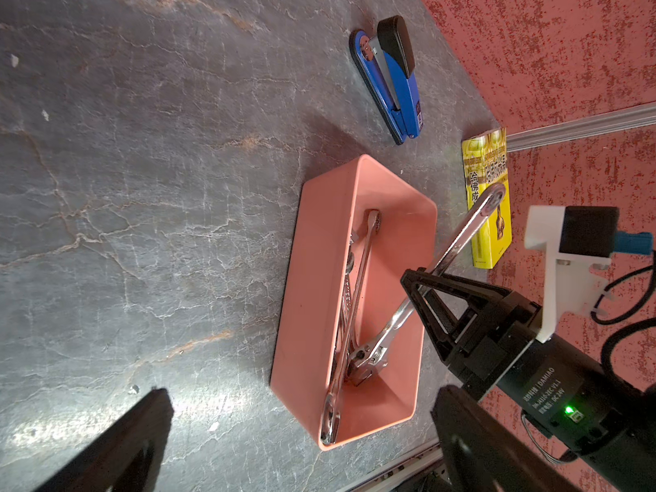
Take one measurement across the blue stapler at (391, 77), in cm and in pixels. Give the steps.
True size ~ 13.7 cm
Edge pixels: (377, 35), (411, 137)
Size in pixels = sqrt((411 - 377)**2 + (137 - 35)**2) = 108 px
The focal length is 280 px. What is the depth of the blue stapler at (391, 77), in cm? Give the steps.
Distance from the camera = focal length * true size / size in pixels = 280 * 13.7 / 108 = 35.5 cm
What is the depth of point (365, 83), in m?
0.377
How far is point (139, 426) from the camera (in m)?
0.077
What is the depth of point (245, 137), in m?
0.262
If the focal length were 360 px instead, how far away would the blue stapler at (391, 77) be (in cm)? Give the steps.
Distance from the camera = focal length * true size / size in pixels = 360 * 13.7 / 108 = 45.7 cm
